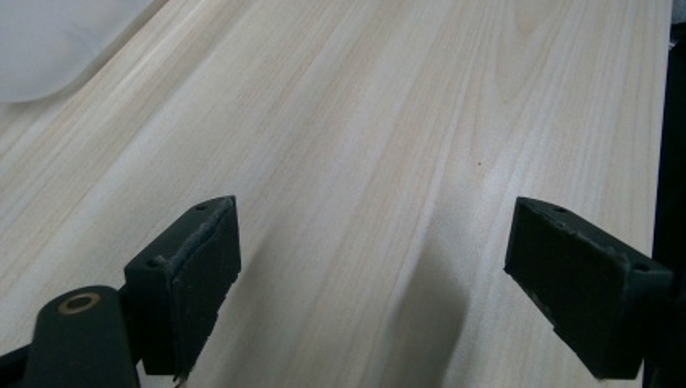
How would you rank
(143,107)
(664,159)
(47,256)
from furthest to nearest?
(664,159), (143,107), (47,256)

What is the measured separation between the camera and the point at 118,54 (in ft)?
0.448

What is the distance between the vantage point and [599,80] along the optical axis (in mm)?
159

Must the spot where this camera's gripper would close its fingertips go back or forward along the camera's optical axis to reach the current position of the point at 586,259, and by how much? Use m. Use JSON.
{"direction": "back", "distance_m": 0.052}

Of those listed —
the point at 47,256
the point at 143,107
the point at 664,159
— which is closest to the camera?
the point at 47,256

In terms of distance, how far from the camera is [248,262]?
0.377 ft

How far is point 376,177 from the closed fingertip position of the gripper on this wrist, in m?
0.022

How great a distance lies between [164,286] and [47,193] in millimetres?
88

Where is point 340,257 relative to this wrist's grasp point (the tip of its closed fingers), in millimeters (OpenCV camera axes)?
(-10, 14, 5)

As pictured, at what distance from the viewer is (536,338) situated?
11.5cm

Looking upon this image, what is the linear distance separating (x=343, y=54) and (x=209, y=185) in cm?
7.8

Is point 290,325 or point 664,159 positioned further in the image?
point 664,159

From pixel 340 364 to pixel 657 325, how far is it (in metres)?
0.079

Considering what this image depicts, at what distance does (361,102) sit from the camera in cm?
14.1

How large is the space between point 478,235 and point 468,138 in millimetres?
40

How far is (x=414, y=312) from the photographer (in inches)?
4.52

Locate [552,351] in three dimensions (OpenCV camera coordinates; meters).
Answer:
(0.069, 0.052, 0.114)

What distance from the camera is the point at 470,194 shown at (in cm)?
13.2

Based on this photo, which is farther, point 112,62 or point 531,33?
point 531,33

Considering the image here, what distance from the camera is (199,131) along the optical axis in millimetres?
129

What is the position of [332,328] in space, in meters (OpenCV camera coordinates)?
(-0.003, 0.042, 0.110)

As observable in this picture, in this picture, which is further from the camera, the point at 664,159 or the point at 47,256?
the point at 664,159

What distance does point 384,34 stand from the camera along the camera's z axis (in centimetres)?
15.5

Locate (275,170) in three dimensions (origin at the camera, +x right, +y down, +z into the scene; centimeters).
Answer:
(-2.4, -0.9, 12.7)

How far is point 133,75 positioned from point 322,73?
73 mm

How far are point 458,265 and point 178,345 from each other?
9.1 centimetres

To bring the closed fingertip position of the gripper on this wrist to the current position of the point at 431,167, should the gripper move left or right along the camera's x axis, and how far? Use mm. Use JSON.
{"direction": "right", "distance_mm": 24}
